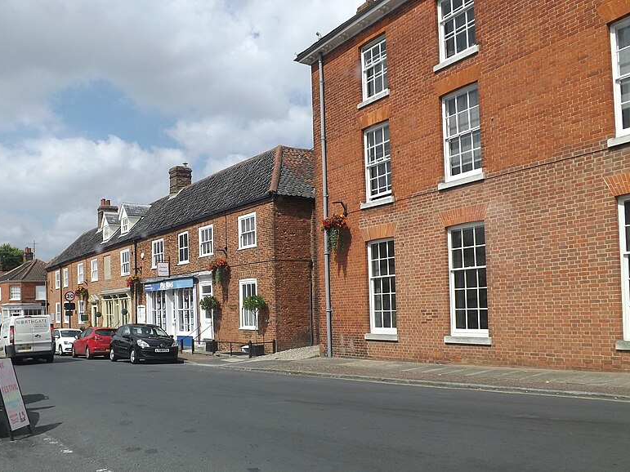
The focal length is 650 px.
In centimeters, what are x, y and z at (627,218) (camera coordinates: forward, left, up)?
(1272, -609, 34)

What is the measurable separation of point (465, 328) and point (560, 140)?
5.16 meters

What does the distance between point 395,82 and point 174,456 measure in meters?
13.4

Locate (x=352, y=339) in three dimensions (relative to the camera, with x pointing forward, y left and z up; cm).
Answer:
(1953, -112, -309)

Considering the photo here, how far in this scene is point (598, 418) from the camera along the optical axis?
849 cm

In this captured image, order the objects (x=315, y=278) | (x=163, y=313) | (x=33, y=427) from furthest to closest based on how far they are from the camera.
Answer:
(x=163, y=313) → (x=315, y=278) → (x=33, y=427)

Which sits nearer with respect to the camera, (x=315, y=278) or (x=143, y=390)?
(x=143, y=390)

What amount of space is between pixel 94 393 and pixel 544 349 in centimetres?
954

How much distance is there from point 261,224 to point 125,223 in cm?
1793

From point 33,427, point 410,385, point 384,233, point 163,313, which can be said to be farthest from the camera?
point 163,313

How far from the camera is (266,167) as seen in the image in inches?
1082

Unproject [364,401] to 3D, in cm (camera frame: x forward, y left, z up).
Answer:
(1093, -82, -277)

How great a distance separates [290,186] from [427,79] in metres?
9.67

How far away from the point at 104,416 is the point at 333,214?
446 inches

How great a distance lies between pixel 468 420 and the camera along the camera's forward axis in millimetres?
8634

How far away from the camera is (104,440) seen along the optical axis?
834 cm

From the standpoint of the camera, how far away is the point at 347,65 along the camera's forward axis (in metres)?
20.1

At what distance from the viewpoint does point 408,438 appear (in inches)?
301

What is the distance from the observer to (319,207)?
21.0m

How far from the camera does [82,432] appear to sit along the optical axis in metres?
8.98

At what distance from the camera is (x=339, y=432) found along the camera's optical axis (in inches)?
323

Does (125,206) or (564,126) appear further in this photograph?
(125,206)
